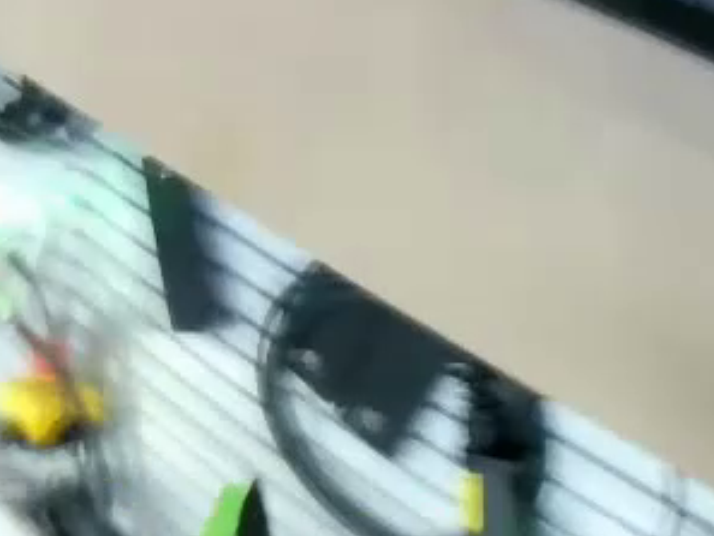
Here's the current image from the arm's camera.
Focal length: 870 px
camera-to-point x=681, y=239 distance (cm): 33.2
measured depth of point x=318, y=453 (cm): 66.6
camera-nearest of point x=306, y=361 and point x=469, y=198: point x=469, y=198
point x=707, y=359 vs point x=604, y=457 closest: point x=707, y=359
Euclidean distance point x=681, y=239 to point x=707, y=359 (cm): 5.1
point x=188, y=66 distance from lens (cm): 47.4
